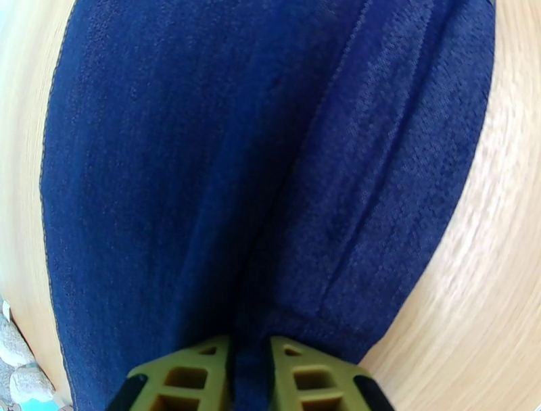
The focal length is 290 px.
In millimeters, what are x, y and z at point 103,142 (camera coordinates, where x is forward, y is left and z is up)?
(101, 61, 27)

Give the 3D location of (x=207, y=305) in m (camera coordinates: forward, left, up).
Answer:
(0.093, 0.016, -0.034)

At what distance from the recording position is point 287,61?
7.0 centimetres

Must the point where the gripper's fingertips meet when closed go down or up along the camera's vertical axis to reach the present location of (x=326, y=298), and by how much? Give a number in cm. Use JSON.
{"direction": "up", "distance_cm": 2.2}

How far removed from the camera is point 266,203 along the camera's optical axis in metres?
0.08

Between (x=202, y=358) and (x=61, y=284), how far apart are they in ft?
0.39

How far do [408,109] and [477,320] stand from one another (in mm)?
68

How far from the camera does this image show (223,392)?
0.199ft

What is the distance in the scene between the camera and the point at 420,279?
0.223ft

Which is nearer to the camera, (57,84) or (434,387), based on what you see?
(434,387)

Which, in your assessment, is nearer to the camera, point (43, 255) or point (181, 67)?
point (181, 67)

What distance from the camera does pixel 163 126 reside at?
0.09 metres

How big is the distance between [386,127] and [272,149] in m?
0.03

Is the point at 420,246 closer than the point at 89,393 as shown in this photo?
Yes

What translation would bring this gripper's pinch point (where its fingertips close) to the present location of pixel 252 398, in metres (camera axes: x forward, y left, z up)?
(0.002, 0.003, -0.026)

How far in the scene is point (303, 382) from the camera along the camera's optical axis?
0.234 feet

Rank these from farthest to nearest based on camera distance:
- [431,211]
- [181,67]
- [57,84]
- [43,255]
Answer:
[43,255]
[57,84]
[181,67]
[431,211]

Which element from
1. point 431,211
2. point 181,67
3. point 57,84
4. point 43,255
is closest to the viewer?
point 431,211

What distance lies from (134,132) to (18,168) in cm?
15.8

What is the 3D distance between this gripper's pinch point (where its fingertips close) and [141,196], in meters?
0.07

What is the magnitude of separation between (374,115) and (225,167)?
45 mm

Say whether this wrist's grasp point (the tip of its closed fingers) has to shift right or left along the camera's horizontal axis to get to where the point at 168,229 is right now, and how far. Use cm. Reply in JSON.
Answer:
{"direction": "left", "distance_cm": 3.2}

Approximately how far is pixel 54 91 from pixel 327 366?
0.17 metres

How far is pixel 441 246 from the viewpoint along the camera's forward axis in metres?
0.06

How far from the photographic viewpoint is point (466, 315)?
0.06 meters

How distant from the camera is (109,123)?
98mm

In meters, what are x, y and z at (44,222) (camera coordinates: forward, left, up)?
(0.128, 0.120, -0.008)
